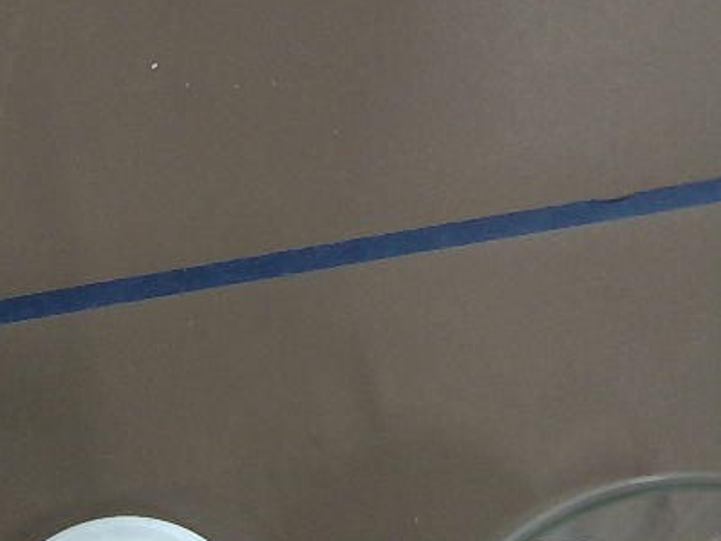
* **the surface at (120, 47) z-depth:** 34.4 cm
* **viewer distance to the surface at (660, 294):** 33.8 cm
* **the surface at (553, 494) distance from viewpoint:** 32.2 cm
